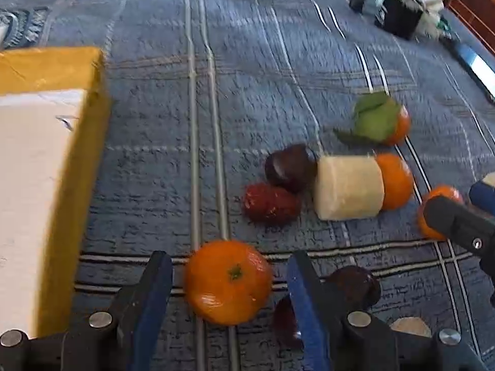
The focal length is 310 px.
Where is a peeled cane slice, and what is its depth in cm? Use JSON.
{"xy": [349, 189], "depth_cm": 15.1}
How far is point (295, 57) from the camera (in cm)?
26.0
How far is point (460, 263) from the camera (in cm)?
16.5
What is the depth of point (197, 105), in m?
0.208
